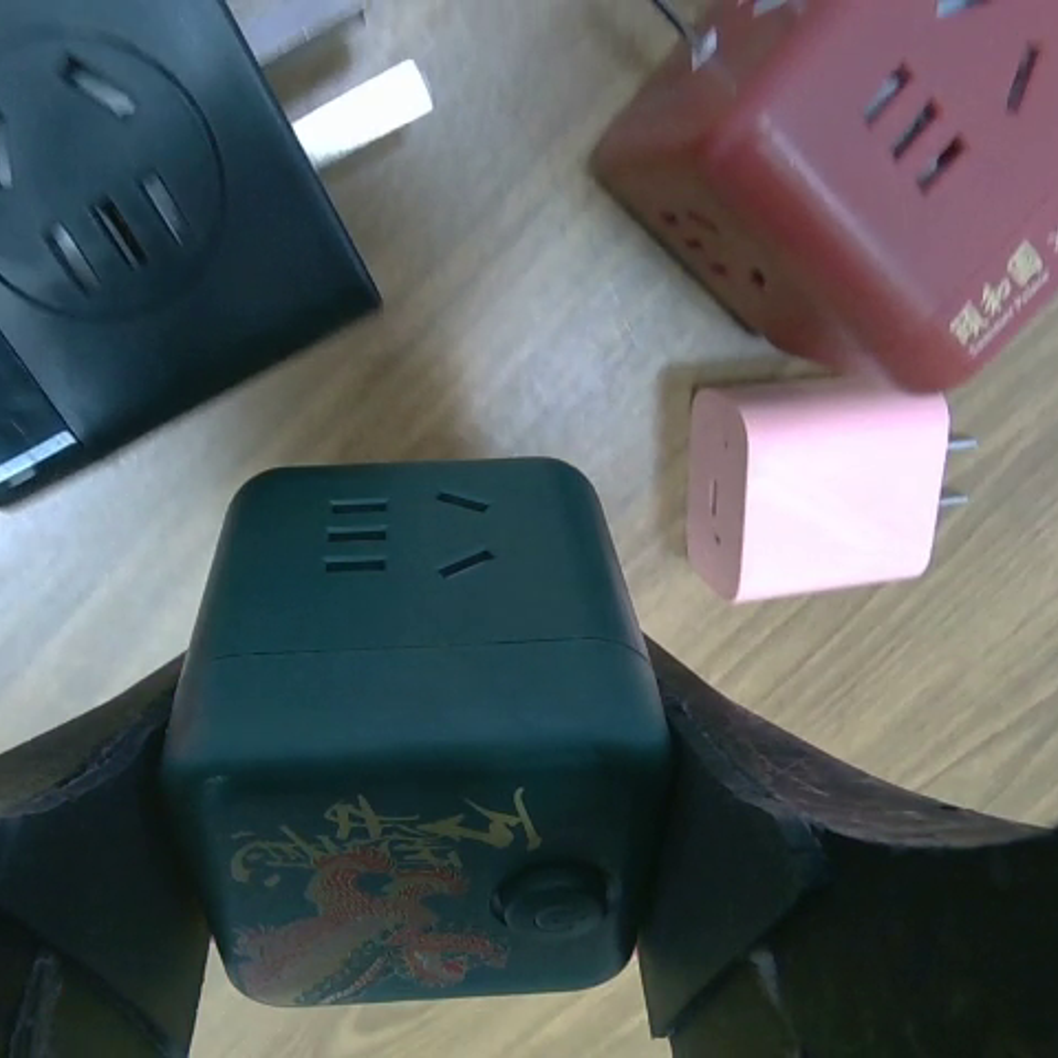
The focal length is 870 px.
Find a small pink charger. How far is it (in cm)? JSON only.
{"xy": [823, 490], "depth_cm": 17.1}
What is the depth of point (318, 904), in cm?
10.0
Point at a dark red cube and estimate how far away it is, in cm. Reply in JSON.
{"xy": [895, 155], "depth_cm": 11.9}
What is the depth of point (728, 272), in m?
0.153
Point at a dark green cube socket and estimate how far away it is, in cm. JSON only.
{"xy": [411, 728], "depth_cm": 9.1}
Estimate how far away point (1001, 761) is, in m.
0.243
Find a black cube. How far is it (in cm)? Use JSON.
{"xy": [58, 221], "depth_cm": 10.0}
